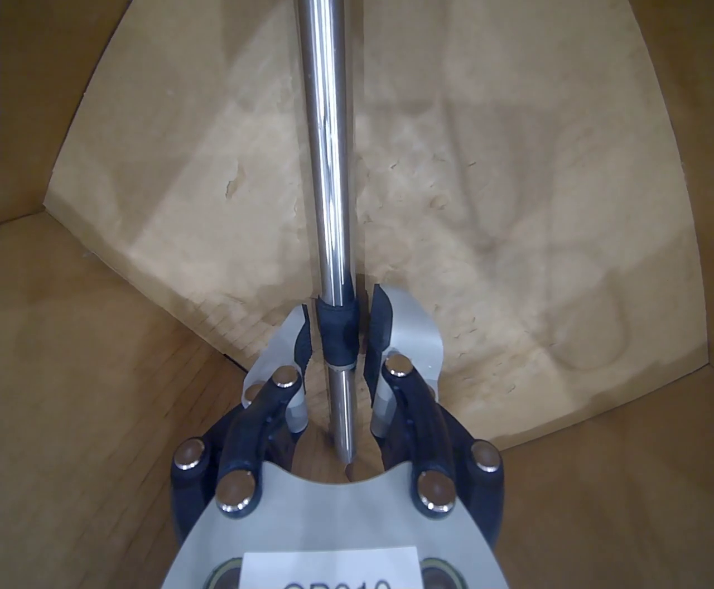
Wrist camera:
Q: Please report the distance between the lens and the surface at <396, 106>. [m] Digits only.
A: 0.091
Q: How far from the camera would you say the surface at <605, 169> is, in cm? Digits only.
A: 9.2
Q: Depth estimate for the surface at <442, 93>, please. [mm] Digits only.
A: 87
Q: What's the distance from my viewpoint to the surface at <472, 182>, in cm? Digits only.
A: 10.1
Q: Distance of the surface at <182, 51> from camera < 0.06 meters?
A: No
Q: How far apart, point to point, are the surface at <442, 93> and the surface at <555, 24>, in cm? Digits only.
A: 3.8
